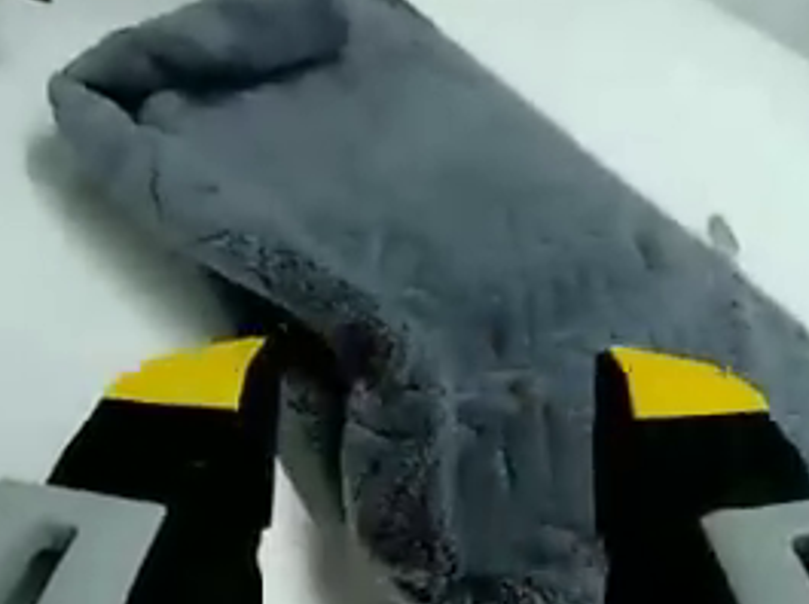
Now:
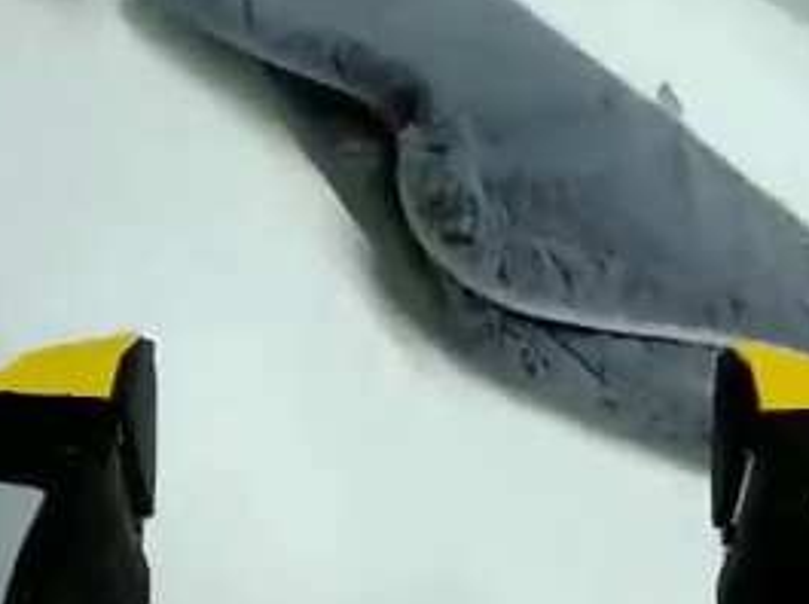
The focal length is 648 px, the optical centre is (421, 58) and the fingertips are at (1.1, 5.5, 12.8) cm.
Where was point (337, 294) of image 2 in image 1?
out of view
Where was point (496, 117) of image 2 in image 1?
[503, 296]
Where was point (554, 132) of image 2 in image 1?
[577, 313]
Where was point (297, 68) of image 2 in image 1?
[224, 271]
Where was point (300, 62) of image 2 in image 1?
[226, 265]
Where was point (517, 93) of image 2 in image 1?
[532, 254]
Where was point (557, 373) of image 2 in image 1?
out of view
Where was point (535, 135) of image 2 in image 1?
[552, 324]
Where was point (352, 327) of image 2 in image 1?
out of view
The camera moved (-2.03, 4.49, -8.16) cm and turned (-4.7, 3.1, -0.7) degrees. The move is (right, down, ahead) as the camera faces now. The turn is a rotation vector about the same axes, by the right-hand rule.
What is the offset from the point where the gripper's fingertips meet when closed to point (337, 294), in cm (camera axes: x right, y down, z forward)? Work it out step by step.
Same point in image 1: out of view, so can't triangulate
Depth by eye ≈ 20.2 cm
Right of the camera ≈ -2.8 cm
Down from the camera ≈ 7.8 cm
Offset = (right, down, depth) - fingertips = (-2.8, 7.8, 20.2) - (1.1, 5.5, 12.8) = (-3.9, 2.3, 7.4) cm
If I closed now, would that point be between the fingertips? no
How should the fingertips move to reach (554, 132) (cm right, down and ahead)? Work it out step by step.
Same point in image 1: (577, 313)
Lens distortion: too large to triangulate
Depth by eye ≈ 33.3 cm
Right of the camera = (x - centre x) * depth / focal length = (554 - 421) * 33.3 / 648 = 6.8 cm
Down from the camera = (y - centre y) * depth / focal length = (132 - 58) * 33.3 / 648 = 3.8 cm
Offset = (right, down, depth) - fingertips = (6.8, 3.8, 33.3) - (1.1, 5.5, 12.8) = (5.7, -1.7, 20.5) cm
If I closed now, would that point be between the fingertips? no
